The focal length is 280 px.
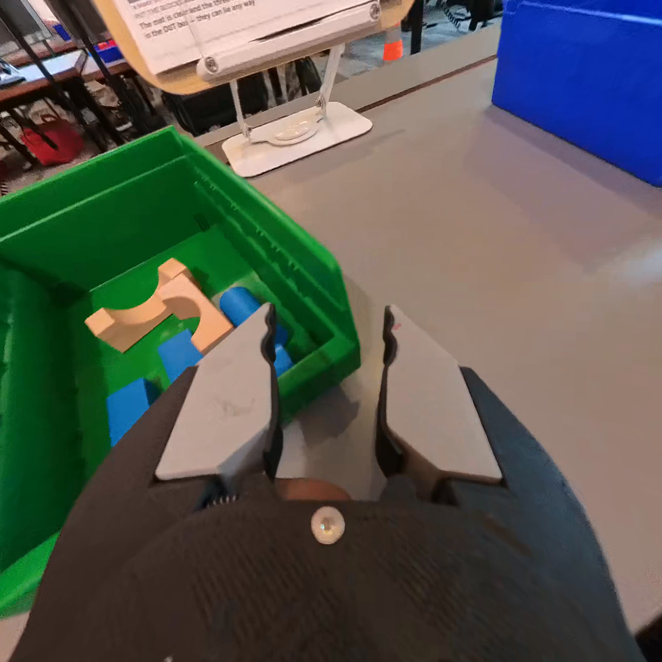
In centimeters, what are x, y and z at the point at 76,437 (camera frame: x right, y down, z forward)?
(-19.1, 8.0, 20.8)

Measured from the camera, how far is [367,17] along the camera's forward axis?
30.5cm

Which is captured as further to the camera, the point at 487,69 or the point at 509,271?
the point at 487,69

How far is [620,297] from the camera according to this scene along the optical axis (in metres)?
0.20

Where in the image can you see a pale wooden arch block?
(157,308)

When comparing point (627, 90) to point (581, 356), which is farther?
point (627, 90)

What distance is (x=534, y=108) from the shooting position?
0.35 m

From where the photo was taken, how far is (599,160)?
11.65 inches

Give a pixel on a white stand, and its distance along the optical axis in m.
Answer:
[297,139], 0.434 m

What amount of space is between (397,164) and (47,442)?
43.5cm

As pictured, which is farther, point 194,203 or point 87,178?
point 194,203

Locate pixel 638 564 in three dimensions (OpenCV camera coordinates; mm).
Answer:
(142, 108, 128)

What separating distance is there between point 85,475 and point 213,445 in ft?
0.67

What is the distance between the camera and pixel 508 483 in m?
0.06

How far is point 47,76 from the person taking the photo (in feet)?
3.92

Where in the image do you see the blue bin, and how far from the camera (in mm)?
[580,89], 289 mm

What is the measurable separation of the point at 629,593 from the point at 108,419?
324mm

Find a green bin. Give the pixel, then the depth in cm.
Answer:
[251, 229], 21.6 cm

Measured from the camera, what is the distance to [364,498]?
0.16 metres

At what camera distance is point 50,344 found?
0.805ft

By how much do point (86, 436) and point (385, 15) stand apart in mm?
528
